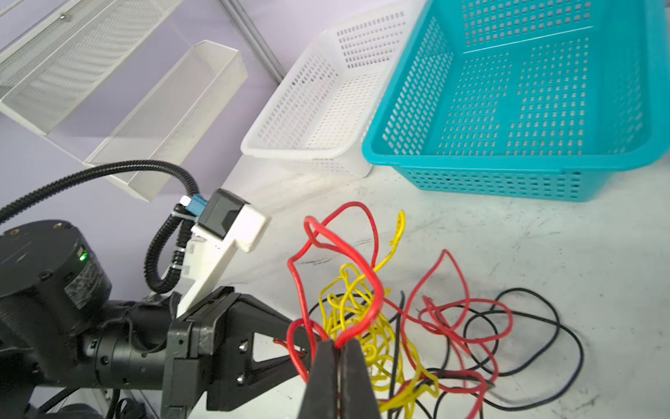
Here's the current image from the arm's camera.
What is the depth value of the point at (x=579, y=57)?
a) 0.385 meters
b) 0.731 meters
a
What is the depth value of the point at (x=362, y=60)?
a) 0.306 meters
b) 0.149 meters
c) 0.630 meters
c
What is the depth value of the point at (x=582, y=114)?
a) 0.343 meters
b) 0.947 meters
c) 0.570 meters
a
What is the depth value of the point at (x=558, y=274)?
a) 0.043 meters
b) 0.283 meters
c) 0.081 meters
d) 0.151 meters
b
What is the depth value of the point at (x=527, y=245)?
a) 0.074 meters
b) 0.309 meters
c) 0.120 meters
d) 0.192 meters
b
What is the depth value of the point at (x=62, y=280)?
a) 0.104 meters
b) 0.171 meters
b
